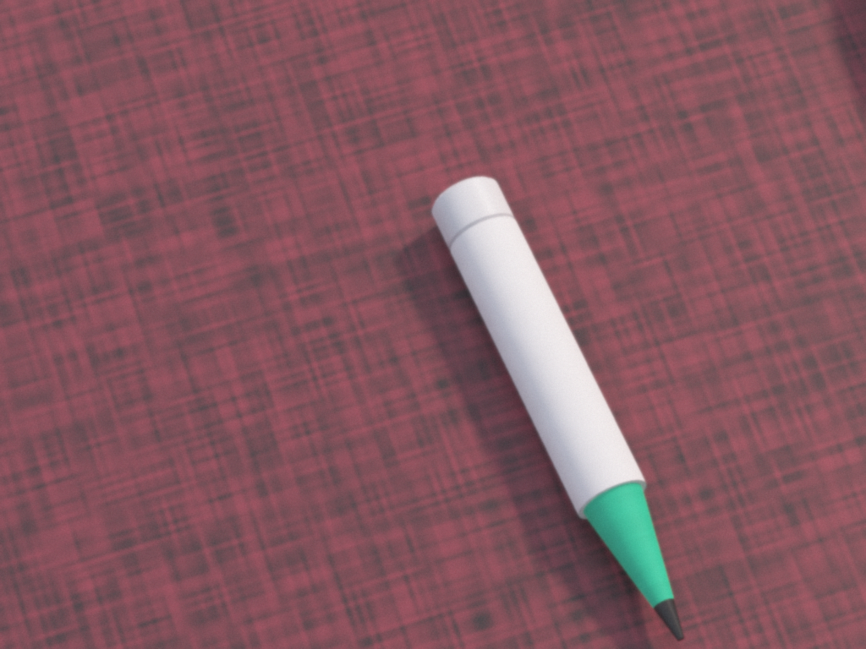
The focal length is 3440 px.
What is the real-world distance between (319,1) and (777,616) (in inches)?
7.40

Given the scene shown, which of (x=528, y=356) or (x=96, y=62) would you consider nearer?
(x=528, y=356)

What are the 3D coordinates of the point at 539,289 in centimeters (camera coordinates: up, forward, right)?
(0.8, 77.6, 2.4)

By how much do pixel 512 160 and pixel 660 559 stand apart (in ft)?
0.358

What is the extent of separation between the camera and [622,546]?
2.468 feet

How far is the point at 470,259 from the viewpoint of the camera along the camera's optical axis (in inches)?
30.71

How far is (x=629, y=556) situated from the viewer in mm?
751

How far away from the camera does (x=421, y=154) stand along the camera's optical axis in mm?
807

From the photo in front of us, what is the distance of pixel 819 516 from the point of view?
768 millimetres

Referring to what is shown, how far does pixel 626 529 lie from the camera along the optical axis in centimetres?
75.2

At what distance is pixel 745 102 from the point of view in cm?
81.3

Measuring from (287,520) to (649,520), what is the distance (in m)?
0.081

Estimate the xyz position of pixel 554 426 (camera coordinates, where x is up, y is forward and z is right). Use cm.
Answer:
(-2.3, 76.2, 2.7)

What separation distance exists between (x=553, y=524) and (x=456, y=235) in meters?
0.070

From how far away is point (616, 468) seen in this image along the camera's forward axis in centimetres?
75.5

